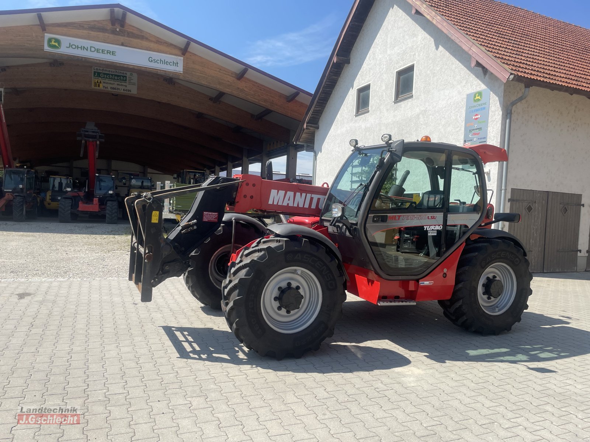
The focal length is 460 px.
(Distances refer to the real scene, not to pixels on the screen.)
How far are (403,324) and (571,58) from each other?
961 centimetres

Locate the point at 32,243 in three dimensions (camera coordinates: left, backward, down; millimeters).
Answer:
(7382, -12836, 638)

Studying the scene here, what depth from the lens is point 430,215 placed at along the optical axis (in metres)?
5.34

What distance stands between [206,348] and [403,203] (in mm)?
2690

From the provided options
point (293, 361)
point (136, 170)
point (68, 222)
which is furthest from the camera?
point (136, 170)

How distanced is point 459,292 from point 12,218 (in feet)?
68.9

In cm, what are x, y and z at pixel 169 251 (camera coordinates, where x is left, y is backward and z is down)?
(135, -492, 32)

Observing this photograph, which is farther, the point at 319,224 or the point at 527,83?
the point at 527,83

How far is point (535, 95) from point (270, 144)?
18.5 meters

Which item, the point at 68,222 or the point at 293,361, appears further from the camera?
the point at 68,222

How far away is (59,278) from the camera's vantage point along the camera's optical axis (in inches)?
320

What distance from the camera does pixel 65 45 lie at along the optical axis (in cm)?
1558

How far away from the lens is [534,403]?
12.3ft

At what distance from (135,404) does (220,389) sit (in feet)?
2.22

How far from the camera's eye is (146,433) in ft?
9.99

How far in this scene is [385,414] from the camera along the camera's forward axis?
3.46 metres

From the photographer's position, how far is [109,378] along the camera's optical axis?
3.91 metres

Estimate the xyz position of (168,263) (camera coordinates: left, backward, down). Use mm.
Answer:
(1401, -5047, 475)

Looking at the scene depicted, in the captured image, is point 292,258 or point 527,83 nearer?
point 292,258

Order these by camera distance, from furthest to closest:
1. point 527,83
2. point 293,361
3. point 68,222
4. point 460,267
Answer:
point 68,222, point 527,83, point 460,267, point 293,361

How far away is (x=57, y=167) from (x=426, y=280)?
47.9m

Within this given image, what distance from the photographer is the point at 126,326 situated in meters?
5.46

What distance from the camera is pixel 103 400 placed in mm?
3492
